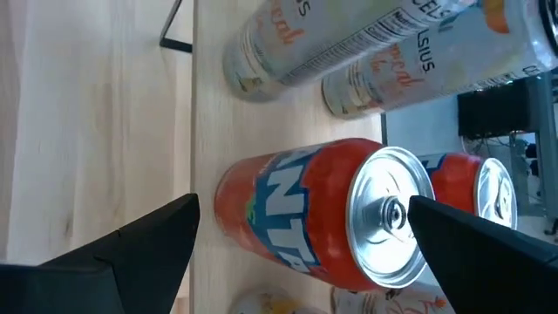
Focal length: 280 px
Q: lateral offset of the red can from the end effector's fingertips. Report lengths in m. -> right 0.008
